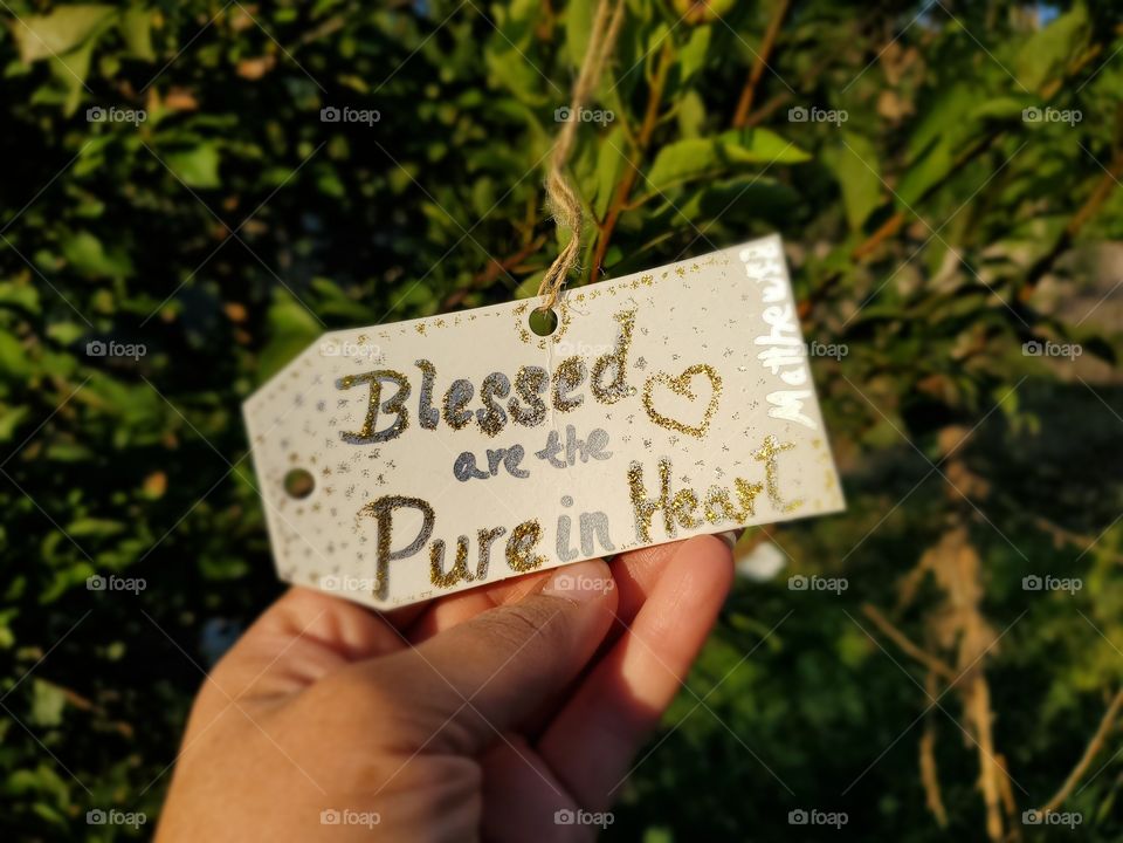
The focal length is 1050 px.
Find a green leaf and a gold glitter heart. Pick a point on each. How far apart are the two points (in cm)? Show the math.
Green leaf: at (720, 156), depth ≈ 25.7 cm
Gold glitter heart: at (686, 393), depth ≈ 24.6 cm
Gap across the image ≈ 5.9 cm
Depth gap = 25.7 - 24.6 = 1.1 cm
Straight-line distance = sqrt(gap across the image^2 + depth gap^2) = sqrt(5.9^2 + 1.1^2) = 6.0 cm
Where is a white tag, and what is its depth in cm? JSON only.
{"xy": [544, 433], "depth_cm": 24.9}
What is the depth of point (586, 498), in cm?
24.9
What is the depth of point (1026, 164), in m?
0.336
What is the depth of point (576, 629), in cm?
25.0
